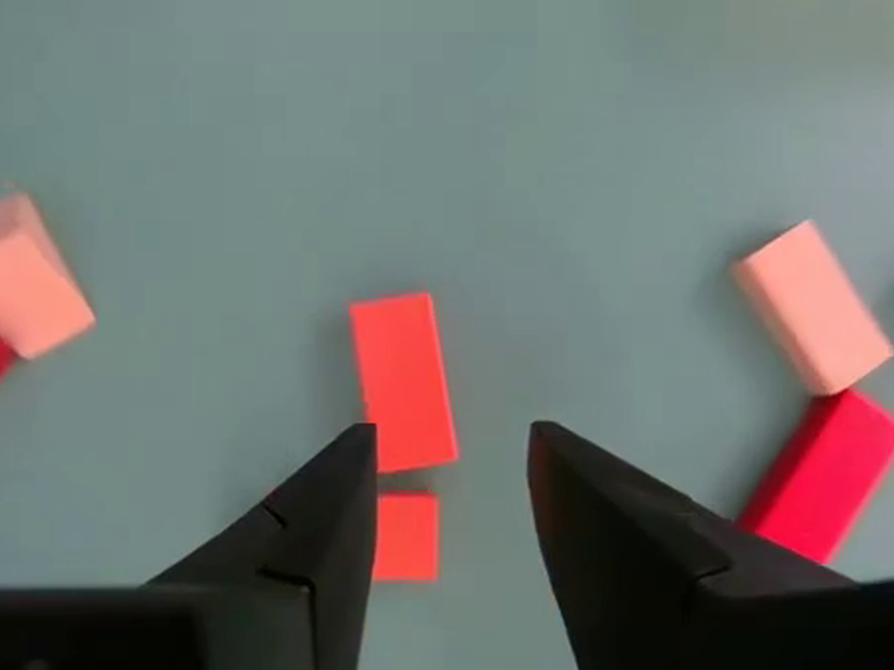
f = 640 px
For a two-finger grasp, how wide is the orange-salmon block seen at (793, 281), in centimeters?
approx. 3.3 centimeters
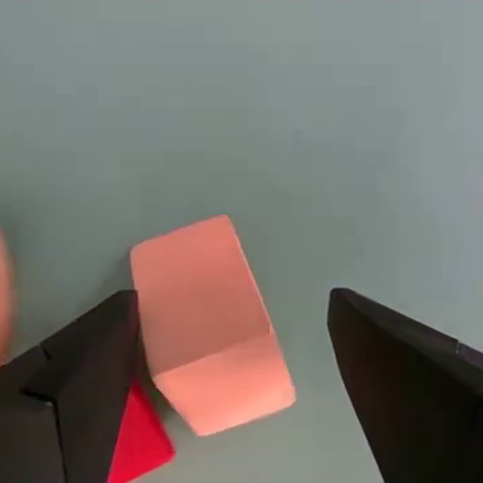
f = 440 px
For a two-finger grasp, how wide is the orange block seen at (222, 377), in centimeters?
approx. 2.9 centimeters
